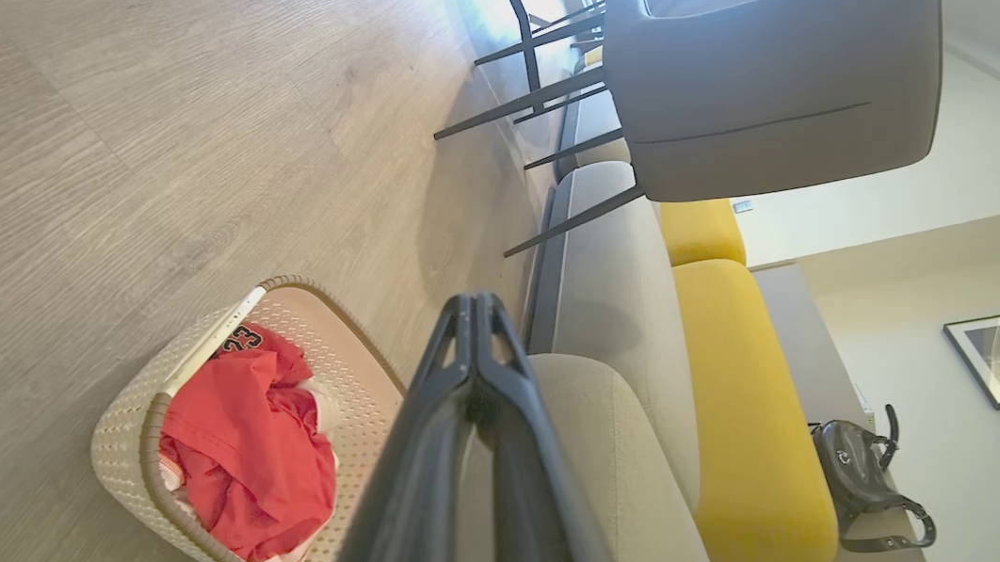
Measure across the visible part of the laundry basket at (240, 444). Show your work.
True size ~ 23.4 cm
Endpoints: (187, 552), (320, 288)
Size in the image = sqrt((320 - 187)**2 + (552 - 288)**2) = 296 px
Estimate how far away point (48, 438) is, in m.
0.353
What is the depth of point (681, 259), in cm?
207.5
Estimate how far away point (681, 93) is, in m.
0.905
